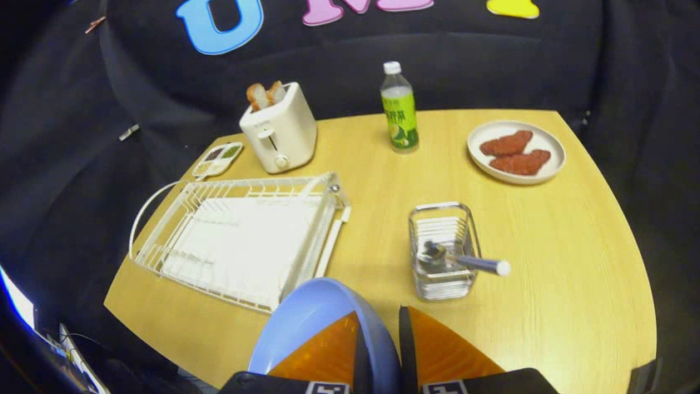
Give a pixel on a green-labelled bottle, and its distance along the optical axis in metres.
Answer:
(399, 109), 0.475 metres

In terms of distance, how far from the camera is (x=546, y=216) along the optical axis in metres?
0.35

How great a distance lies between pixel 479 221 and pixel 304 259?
0.873 ft

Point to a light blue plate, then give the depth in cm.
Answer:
[303, 316], 20.8 cm

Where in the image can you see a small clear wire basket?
[442, 249]

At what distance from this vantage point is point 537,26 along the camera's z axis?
0.46 metres

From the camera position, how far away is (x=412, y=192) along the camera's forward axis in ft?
1.55

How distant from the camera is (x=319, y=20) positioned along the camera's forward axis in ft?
1.88

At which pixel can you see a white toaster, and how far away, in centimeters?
[280,128], 53.0 centimeters

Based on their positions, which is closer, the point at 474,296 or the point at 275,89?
the point at 474,296

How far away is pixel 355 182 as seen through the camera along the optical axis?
1.750 feet

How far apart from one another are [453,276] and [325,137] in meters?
0.54

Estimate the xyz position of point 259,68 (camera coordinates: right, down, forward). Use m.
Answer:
(-0.286, -0.436, 0.702)

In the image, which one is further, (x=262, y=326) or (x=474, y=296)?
(x=262, y=326)

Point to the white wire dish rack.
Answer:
[240,241]

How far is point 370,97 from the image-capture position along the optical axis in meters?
0.74

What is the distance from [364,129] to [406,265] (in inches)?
17.15

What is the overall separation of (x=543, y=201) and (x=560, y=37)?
613 millimetres

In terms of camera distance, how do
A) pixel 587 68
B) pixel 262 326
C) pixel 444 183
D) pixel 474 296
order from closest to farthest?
pixel 474 296
pixel 262 326
pixel 444 183
pixel 587 68

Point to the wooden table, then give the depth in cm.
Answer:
(565, 266), 27.8 cm

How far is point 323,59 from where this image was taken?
0.67m

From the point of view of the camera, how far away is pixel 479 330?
0.27m

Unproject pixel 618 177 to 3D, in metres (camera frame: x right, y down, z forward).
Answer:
(0.873, -0.082, 0.563)
